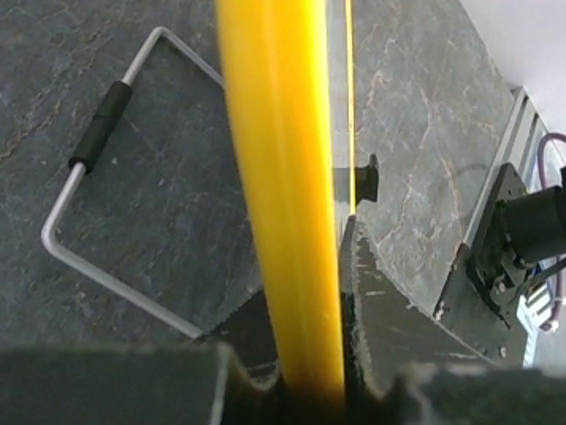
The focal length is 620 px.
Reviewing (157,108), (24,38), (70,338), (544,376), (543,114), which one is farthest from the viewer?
(543,114)

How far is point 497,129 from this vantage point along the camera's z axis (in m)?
0.69

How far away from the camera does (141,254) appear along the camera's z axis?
0.28 meters

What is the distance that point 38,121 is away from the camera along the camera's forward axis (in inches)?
10.51

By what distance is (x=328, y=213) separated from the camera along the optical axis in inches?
2.34

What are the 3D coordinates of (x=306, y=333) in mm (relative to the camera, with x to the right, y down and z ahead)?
(3, 13, 67)

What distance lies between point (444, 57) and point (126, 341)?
1.599 feet

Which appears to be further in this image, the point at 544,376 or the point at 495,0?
the point at 495,0

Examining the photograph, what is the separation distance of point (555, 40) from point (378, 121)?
399mm

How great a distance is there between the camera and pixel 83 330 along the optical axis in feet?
0.83

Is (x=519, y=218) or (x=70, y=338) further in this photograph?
(x=519, y=218)

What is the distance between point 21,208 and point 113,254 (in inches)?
1.66

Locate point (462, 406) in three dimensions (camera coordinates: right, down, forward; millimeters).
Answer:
(11, 11, 37)

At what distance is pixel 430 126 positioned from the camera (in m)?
0.56

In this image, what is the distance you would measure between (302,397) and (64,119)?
0.23 m

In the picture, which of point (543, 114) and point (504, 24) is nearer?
point (504, 24)

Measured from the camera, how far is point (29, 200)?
0.25 meters

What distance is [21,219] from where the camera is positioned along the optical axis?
25.0cm

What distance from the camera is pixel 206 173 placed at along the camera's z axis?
32.8cm

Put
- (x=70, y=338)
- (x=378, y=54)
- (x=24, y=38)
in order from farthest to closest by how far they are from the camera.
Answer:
(x=378, y=54) > (x=24, y=38) > (x=70, y=338)

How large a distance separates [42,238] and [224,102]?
0.456 ft

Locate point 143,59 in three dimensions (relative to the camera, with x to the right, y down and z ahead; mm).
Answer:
(-71, -78, 318)

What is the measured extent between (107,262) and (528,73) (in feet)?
2.22
